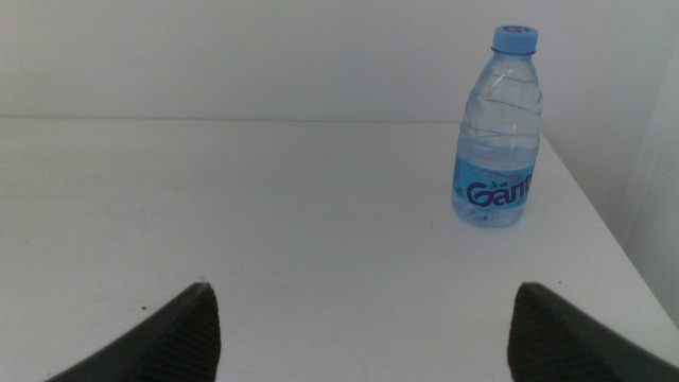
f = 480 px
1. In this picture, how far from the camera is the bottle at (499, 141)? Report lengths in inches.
15.3 in
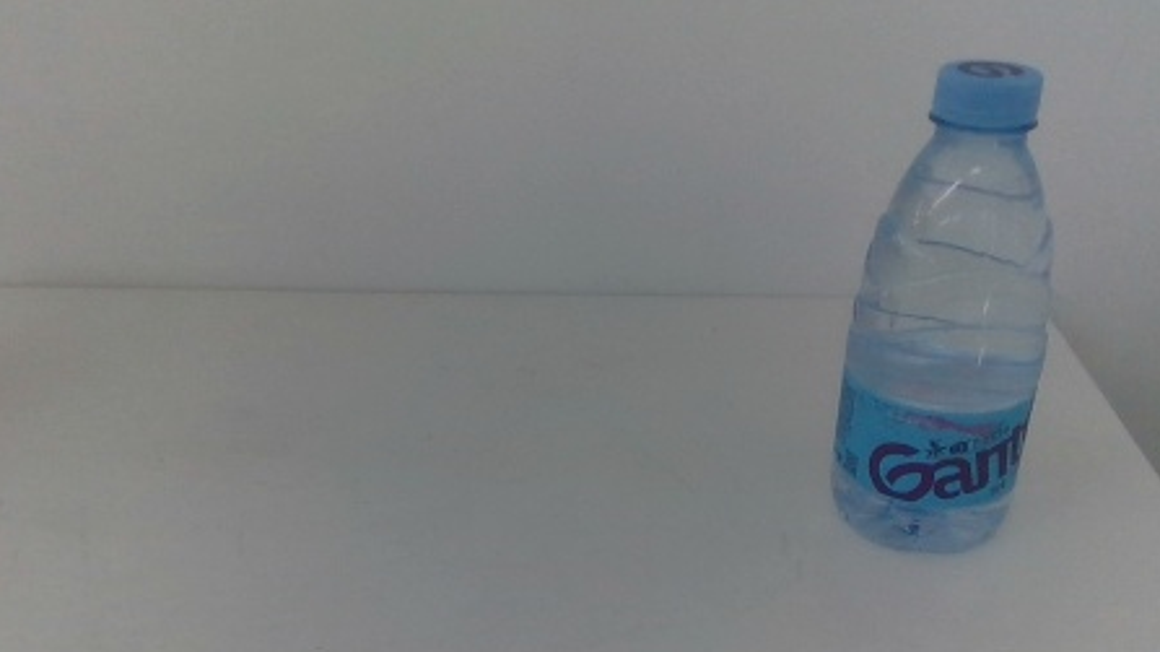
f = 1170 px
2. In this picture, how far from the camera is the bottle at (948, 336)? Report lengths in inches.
15.3 in
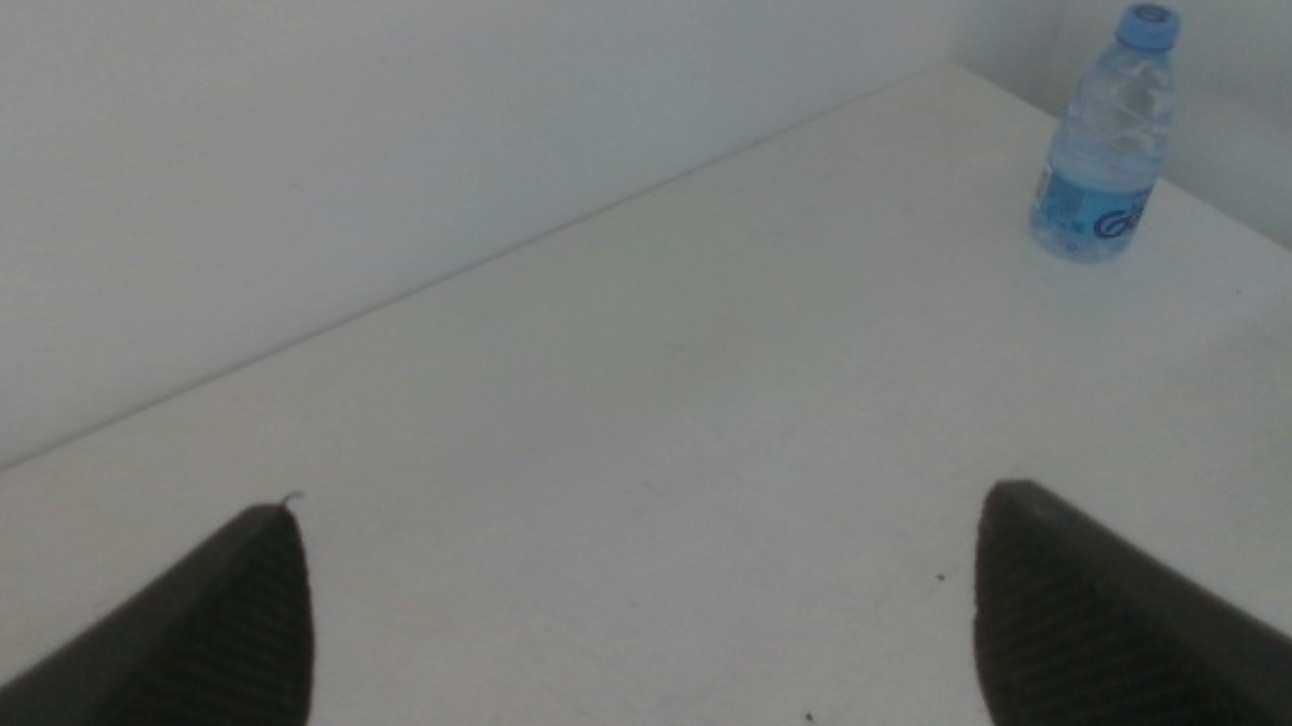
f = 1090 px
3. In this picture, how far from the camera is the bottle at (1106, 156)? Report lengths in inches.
25.8 in
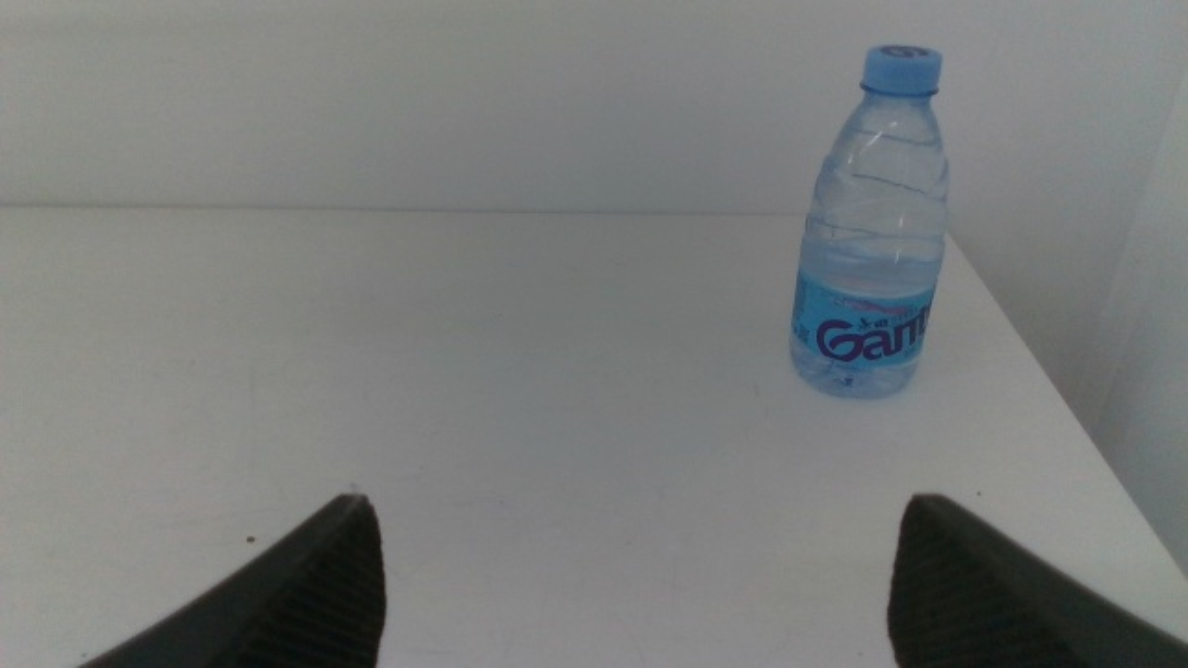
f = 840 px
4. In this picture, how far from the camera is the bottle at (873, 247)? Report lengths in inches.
15.3 in
